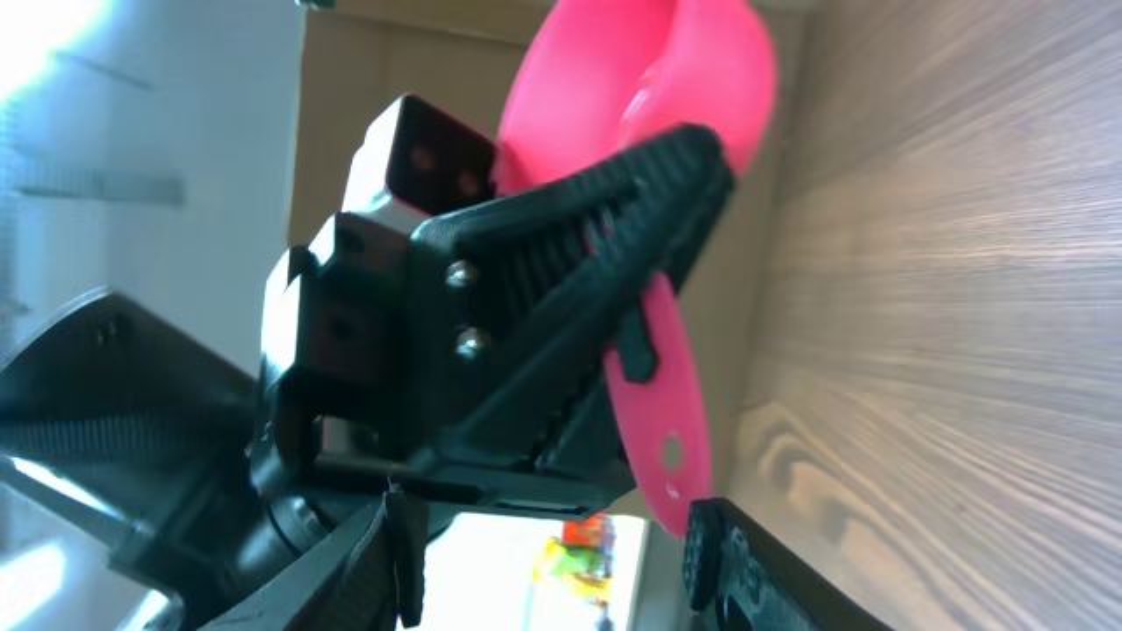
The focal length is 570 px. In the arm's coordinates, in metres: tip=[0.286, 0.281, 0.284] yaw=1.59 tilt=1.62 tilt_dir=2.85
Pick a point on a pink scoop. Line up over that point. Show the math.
Pink scoop: at (691, 67)
Going straight down, the gripper lands: right of the picture
Offset right in the picture ≈ 0.095 m, after correcting for the viewing angle (in raw pixels, the point is left of the landing spot)
Offset up in the picture ≈ 0.056 m
Picture right, in the arm's axes = (cos(yaw), sin(yaw)) = (cos(1.59), sin(1.59)) = (-0.019, 1.000)
Picture up, in the arm's axes = (-sin(yaw), cos(yaw)) = (-1.000, -0.019)
Move = offset right × picture right + offset up × picture up = 0.095 × (-0.019, 1.000) + 0.056 × (-1.000, -0.019) = (-0.058, 0.094) m
Target = tip + move = (0.286, 0.281) + (-0.058, 0.094) = (0.228, 0.375) m
Distance to move = √((-0.058)² + 0.094²) = 0.110 m
Already lined up (within 0.02 m)? 0.110 ≥ 0.02, so no
